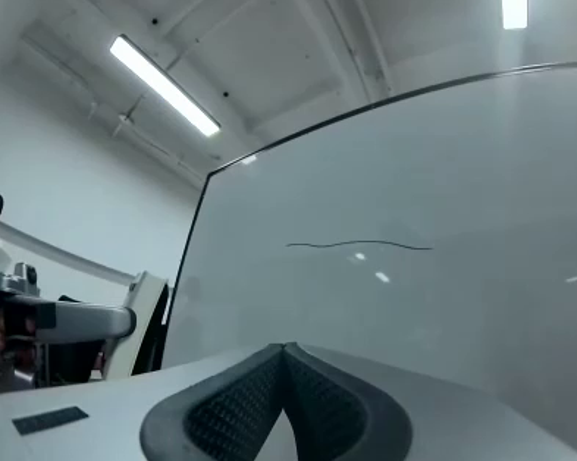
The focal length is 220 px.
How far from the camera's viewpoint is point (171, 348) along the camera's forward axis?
1.895 ft

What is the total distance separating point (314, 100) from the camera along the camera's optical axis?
7.693 ft

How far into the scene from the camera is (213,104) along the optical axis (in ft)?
7.83

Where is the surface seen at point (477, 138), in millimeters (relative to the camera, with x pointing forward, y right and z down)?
(328, 360, -176)

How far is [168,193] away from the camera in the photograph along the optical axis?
297.9 centimetres

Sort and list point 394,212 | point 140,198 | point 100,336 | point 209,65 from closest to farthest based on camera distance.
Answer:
1. point 100,336
2. point 394,212
3. point 209,65
4. point 140,198

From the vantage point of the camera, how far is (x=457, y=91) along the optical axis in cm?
38.5

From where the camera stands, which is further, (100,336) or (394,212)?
(394,212)

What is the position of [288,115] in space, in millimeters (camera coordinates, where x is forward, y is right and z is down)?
(2555, -5, -1419)

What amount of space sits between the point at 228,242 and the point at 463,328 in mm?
560

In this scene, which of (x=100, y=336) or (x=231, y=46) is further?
(x=231, y=46)

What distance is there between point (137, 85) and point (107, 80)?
1.222ft

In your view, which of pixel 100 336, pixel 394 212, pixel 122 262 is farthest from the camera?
pixel 122 262

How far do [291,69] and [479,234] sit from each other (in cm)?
248.6

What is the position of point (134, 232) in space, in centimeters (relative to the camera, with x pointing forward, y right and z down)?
(245.0, -191.0, 2.6)

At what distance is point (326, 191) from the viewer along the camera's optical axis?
0.49 m

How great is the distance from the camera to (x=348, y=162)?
486 mm

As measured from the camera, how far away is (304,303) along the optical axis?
0.40 metres

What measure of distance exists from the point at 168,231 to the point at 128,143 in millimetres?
1322

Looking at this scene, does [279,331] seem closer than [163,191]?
Yes

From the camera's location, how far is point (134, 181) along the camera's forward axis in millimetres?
2538

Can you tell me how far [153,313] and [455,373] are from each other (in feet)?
1.20

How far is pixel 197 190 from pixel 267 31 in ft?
8.17
